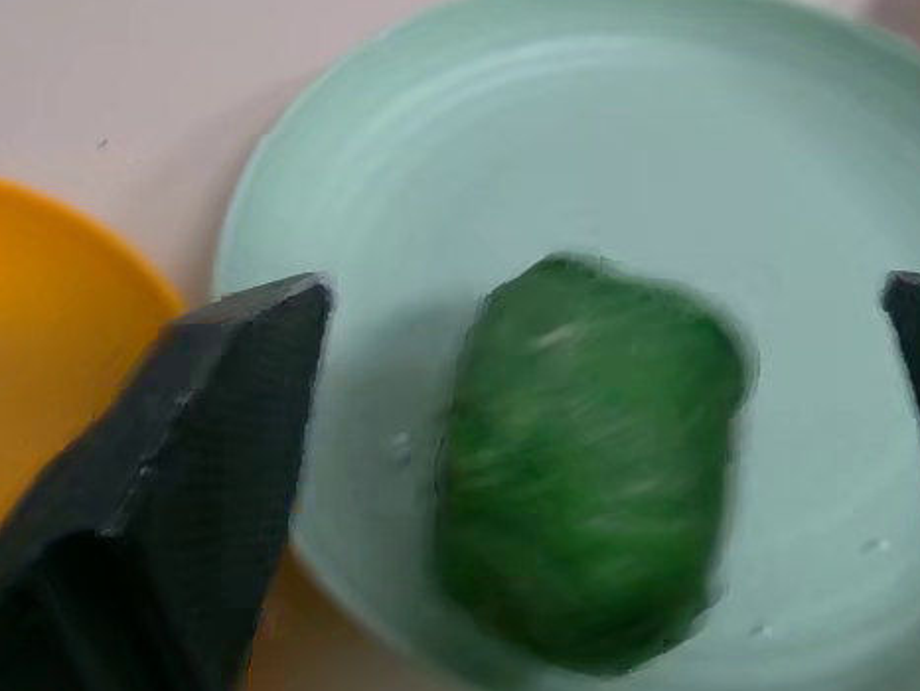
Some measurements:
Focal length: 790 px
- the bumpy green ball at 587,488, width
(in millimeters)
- 41 mm
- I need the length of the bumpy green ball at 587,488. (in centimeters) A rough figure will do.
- 6 cm
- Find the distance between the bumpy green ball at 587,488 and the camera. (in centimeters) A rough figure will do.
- 10 cm
